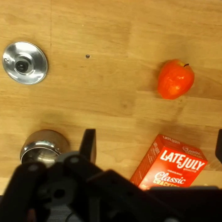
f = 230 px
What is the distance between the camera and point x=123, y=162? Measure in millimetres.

about 641 millimetres

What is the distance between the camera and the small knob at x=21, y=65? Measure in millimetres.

about 479 millimetres

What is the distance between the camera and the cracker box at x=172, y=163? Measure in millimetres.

about 569 millimetres

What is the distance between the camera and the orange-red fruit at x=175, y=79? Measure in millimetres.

about 461 millimetres

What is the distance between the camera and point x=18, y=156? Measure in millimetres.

about 619 millimetres

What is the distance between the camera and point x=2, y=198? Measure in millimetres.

about 88 millimetres

